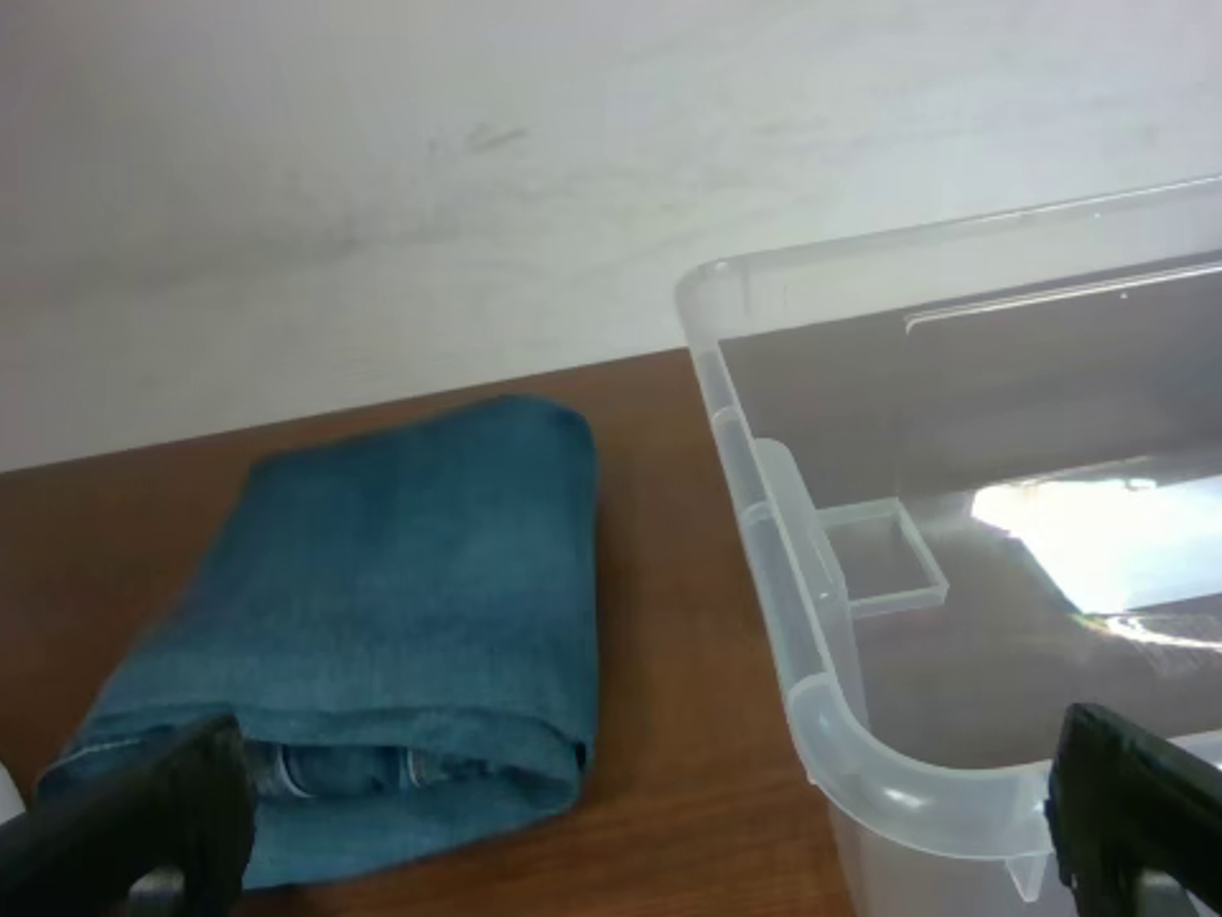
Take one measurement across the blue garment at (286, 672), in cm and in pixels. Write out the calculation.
True size: about 19.2 cm
Edge pixels: (82, 726), (595, 593)
Size in pixels = sqrt((595 - 82)^2 + (726 - 593)^2) = 530 px
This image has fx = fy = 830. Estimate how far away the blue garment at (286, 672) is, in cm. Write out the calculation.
Distance from the camera = focal length * true size / size in pixels = 830 * 19.2 / 530 = 30.1 cm
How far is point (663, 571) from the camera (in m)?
0.400
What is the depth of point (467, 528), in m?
0.366
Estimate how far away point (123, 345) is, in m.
0.599
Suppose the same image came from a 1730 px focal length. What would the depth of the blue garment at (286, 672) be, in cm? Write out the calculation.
Distance from the camera = focal length * true size / size in pixels = 1730 * 19.2 / 530 = 62.7 cm
